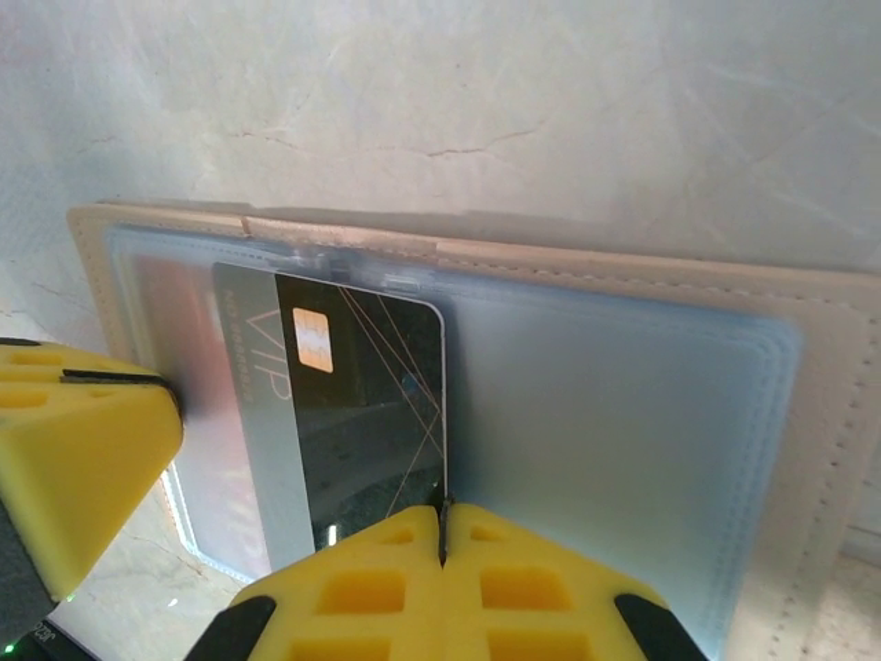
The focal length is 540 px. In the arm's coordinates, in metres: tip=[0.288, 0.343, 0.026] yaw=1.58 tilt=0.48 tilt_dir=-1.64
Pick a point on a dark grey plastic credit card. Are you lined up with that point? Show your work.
Dark grey plastic credit card: pixel (365, 412)
Where the gripper would land: (476, 486)
Error right in the image ≈ -0.022 m
Error up in the image ≈ 0.014 m
Image right, in the arm's axes = (cos(yaw), sin(yaw)) = (cos(1.58), sin(1.58)) = (-0.009, 1.000)
Image up, in the arm's axes = (-sin(yaw), cos(yaw)) = (-1.000, -0.009)
Move = error right * image right + error up * image up = -0.022 * (-0.009, 1.000) + 0.014 * (-1.000, -0.009) = (-0.014, -0.022) m
New position = tip + move = (0.288, 0.343) + (-0.014, -0.022) = (0.274, 0.321) m
Length of the move = sqrt((-0.014)^2 + (-0.022)^2) = 0.026 m
Lined up (within 0.02 m)? 0.026 >= 0.02, so no
